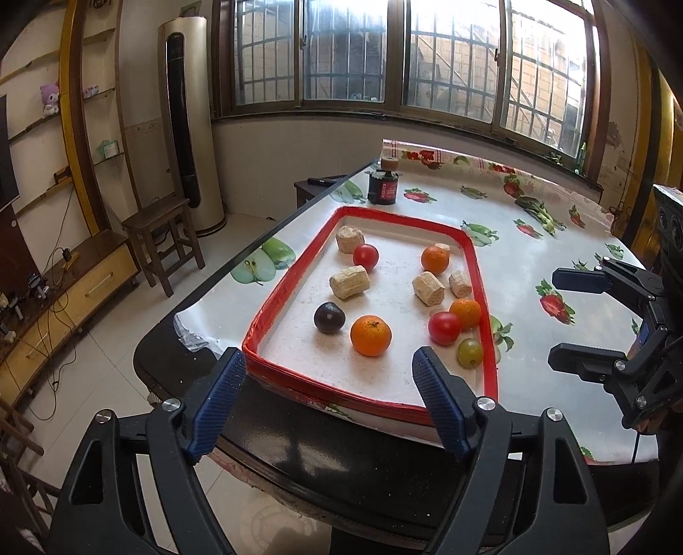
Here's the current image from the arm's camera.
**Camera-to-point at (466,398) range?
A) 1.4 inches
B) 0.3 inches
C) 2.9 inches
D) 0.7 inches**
C

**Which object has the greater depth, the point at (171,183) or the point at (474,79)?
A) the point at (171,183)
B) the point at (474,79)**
A

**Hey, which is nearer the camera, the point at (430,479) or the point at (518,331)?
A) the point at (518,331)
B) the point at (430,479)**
B

